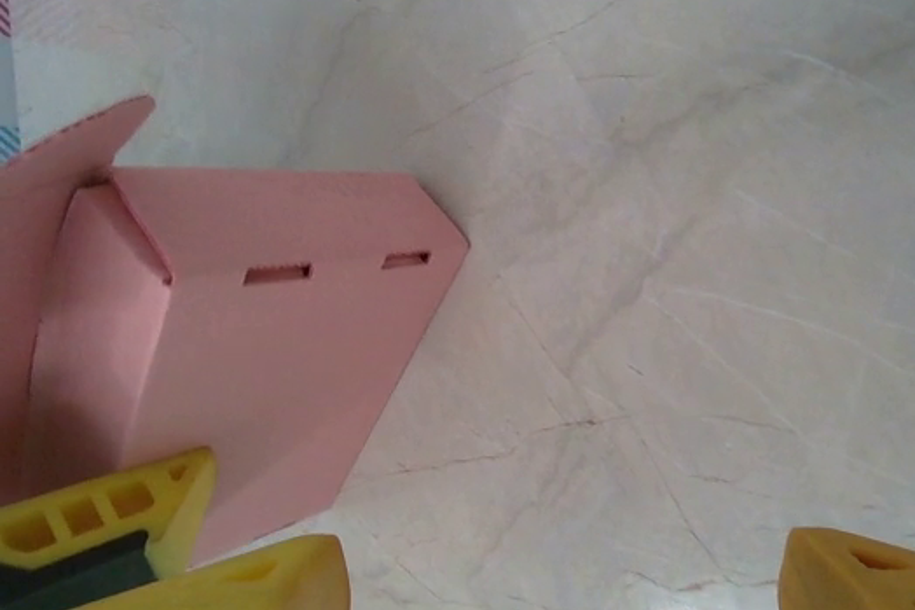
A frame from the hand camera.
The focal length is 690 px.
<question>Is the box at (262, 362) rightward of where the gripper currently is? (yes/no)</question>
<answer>no</answer>
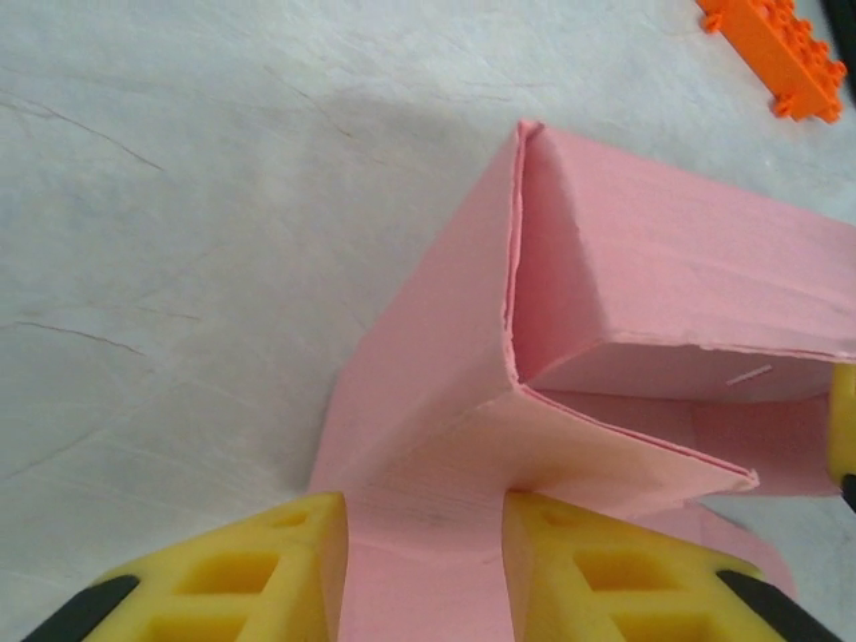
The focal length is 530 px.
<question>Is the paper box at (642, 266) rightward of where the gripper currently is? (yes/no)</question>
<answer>yes</answer>
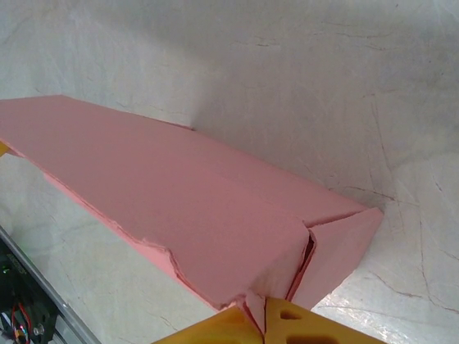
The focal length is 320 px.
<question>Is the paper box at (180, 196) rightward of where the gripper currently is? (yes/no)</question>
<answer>no</answer>
